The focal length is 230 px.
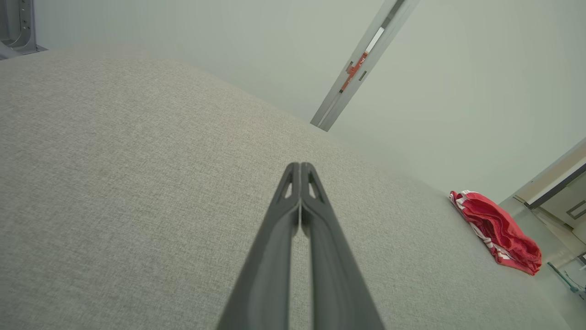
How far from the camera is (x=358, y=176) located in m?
0.403

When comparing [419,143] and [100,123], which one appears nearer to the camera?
[100,123]

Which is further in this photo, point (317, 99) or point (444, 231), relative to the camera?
point (317, 99)

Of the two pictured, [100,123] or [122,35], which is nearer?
[100,123]

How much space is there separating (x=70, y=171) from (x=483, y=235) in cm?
69.0

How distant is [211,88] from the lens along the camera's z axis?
40.5 cm

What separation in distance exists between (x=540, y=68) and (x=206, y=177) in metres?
1.067

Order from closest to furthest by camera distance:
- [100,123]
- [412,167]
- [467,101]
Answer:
[100,123]
[467,101]
[412,167]

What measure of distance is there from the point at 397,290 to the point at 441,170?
0.853 metres

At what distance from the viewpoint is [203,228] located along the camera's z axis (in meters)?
0.201

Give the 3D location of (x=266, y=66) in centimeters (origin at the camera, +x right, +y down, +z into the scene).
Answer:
(-8.9, -30.1, 73.7)

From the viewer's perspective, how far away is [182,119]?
0.294 metres

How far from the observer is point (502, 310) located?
0.323 m

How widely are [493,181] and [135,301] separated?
1.281 meters

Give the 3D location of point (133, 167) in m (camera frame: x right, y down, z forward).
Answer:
(-0.154, 0.010, 0.210)

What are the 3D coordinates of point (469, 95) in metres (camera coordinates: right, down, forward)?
(0.608, -0.212, 0.753)

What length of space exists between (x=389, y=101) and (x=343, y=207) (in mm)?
601

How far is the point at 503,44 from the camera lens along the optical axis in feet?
2.172

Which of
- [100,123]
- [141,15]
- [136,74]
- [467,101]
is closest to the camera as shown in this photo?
[100,123]

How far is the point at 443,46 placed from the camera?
0.675m

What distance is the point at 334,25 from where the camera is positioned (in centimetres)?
66.6

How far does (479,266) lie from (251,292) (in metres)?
0.500

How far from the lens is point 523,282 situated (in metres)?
0.432
